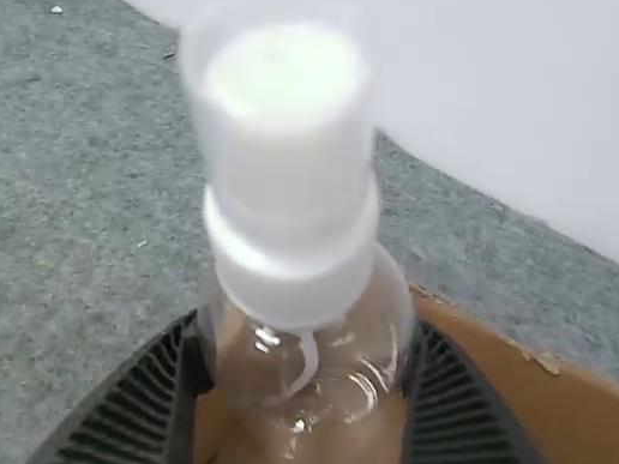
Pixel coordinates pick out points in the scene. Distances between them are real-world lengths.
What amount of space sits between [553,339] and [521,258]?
0.148ft

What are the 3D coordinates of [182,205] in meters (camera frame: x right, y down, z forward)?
(-0.059, -0.012, 0.251)

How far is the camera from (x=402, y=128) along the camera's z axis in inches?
11.94

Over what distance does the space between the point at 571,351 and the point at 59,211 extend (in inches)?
8.82

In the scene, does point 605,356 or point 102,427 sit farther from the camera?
point 605,356

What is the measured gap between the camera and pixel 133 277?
218 millimetres

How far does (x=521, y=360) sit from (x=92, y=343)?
144 millimetres

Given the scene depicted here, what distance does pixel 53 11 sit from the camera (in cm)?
36.0

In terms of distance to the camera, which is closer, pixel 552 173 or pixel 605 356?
pixel 605 356

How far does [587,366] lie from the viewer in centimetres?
21.9

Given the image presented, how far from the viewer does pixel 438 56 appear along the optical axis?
0.268 meters

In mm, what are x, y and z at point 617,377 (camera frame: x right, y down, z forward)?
(120, 57, 216)

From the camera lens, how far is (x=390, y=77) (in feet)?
0.953

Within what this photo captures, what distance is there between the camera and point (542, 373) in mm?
162

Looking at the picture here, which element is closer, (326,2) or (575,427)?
(575,427)

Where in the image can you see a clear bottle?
(314, 368)

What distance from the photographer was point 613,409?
0.516 feet

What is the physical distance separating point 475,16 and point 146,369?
21.7cm
